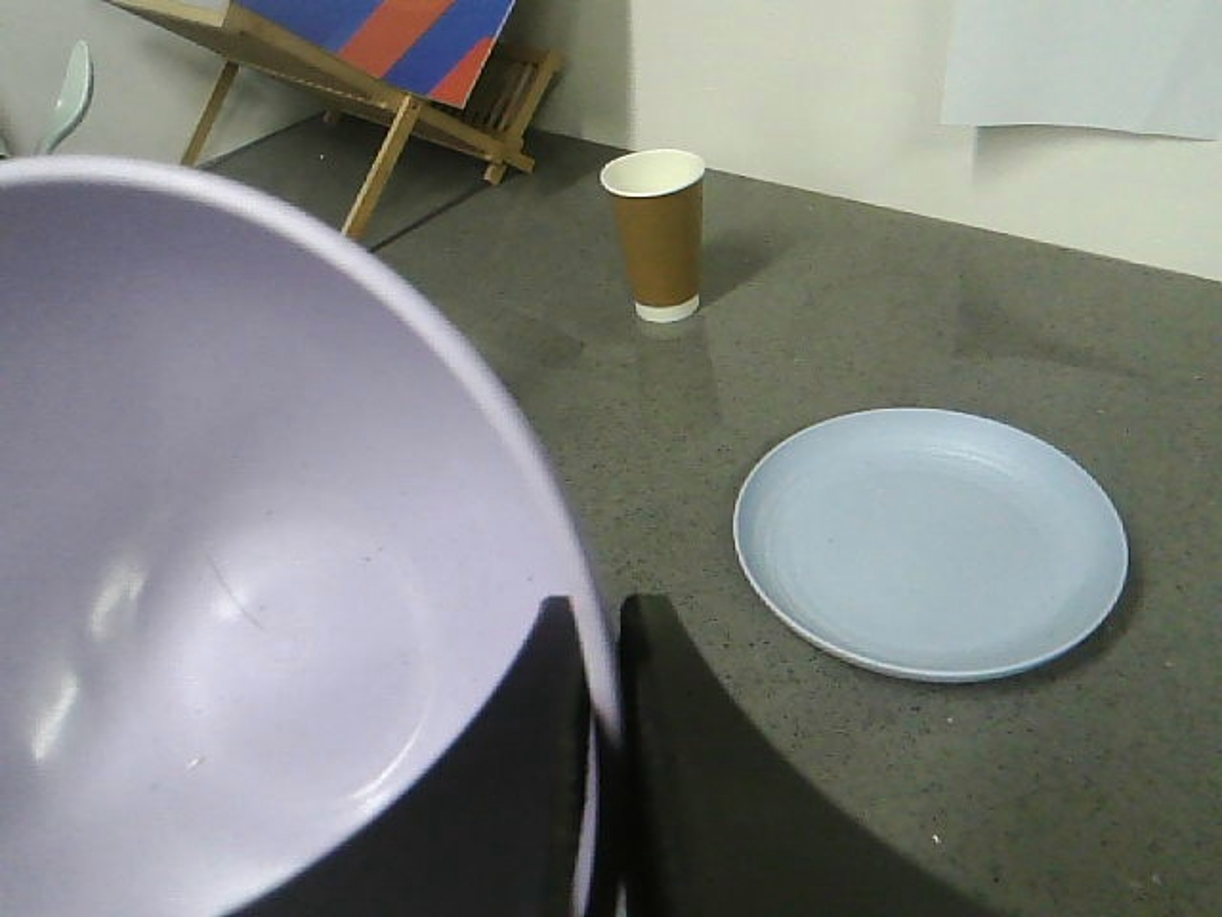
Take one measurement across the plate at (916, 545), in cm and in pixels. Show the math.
Real size ≈ 21.5 cm
Opposite edges: (736, 545), (1125, 545)
Size in pixels = 1125 - 736 = 389 px
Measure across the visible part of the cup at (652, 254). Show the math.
Real size ≈ 14.6 cm
Opposite edges: (652, 149), (652, 319)
Size in pixels = 319 - 149 = 170 px
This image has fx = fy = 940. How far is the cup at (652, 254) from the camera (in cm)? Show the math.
Distance = focal length × real size / size in pixels = 940 × 14.6 / 170 = 80.7 cm
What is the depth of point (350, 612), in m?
0.159
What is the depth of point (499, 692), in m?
0.091
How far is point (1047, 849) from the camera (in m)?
0.436
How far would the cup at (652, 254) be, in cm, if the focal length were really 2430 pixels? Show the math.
Distance = focal length × real size / size in pixels = 2430 × 14.6 / 170 = 208.7 cm
